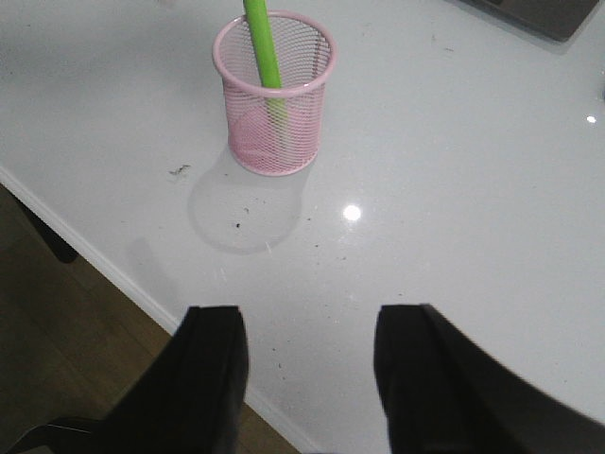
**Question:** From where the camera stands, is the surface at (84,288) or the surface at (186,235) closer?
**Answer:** The surface at (186,235).

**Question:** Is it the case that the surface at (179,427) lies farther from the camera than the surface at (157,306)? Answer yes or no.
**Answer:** No.

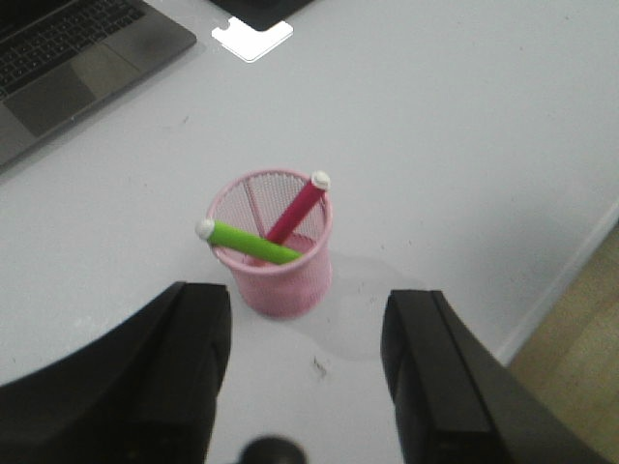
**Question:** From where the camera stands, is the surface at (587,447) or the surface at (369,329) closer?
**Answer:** The surface at (587,447).

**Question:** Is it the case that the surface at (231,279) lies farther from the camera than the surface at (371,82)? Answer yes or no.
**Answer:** No.

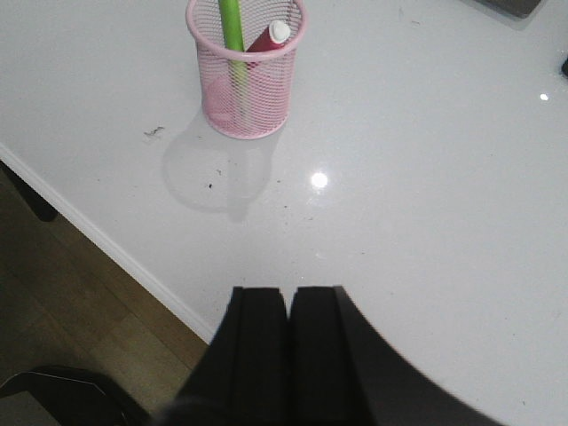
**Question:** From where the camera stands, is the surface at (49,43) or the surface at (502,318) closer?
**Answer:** The surface at (502,318).

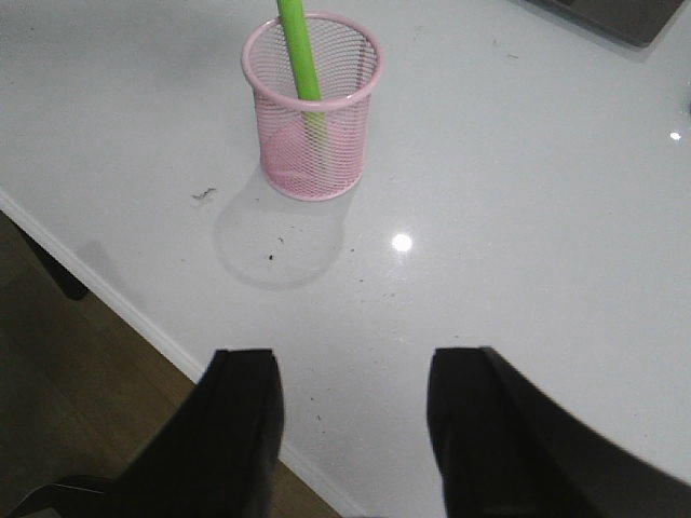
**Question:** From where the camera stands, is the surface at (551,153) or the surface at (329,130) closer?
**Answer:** The surface at (329,130).

